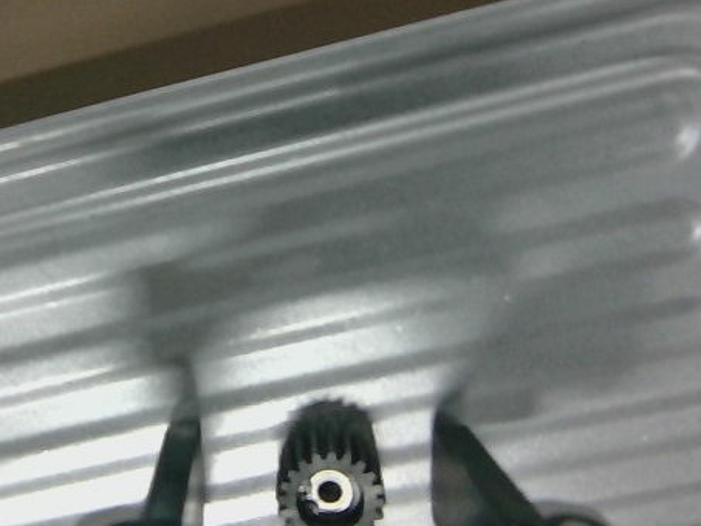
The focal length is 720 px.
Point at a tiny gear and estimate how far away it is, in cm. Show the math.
Pixel: (330, 489)
Edges: (279, 474), (379, 474)
Span in the image = 379 − 279 = 100 px
Actual span ≈ 2.0 cm
Depth = focal length × actual span ÷ span in the image = 720 × 2.0 ÷ 100 = 14.4 cm
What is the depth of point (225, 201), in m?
0.145
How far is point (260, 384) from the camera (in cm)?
15.2
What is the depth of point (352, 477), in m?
0.146
